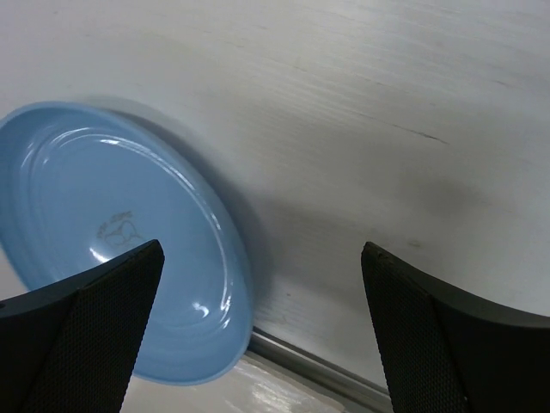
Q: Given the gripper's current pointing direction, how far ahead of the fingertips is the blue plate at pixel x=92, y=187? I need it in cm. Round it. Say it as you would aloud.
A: Six centimetres
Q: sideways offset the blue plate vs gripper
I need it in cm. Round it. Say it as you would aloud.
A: Eleven centimetres left
